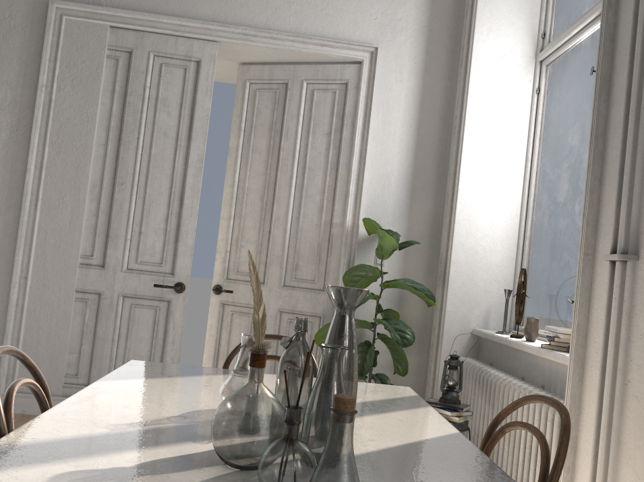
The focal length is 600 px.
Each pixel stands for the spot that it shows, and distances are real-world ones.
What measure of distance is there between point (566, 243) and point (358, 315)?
1.56 meters

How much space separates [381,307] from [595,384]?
2117 millimetres

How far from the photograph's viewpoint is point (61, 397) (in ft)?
13.8

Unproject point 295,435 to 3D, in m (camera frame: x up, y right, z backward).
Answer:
(-0.35, -0.05, -1.06)

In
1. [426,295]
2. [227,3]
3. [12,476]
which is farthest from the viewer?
[227,3]

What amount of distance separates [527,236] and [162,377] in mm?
2844

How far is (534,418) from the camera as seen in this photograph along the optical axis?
2771 millimetres

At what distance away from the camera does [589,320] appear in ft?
7.17

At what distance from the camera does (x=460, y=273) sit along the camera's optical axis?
4091 mm

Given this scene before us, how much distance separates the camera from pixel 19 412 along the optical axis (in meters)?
4.17

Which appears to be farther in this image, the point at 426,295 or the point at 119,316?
the point at 119,316

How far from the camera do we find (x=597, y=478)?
2.01 m

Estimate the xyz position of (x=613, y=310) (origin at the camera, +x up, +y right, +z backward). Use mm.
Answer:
(-238, 1004, -2041)

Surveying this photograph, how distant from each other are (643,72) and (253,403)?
67.0 inches

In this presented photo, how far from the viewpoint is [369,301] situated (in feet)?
14.5

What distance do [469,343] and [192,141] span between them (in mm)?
2445

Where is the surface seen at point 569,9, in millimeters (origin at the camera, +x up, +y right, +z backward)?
(1498, 1601, -3871)

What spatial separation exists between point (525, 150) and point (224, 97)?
41.2 m

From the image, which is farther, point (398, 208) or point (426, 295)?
point (398, 208)

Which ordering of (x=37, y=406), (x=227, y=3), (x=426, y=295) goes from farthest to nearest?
(x=227, y=3) > (x=37, y=406) > (x=426, y=295)

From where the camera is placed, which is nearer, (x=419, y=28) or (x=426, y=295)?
(x=426, y=295)

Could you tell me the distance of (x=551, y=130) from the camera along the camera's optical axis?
3924 millimetres

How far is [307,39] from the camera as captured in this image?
444 centimetres
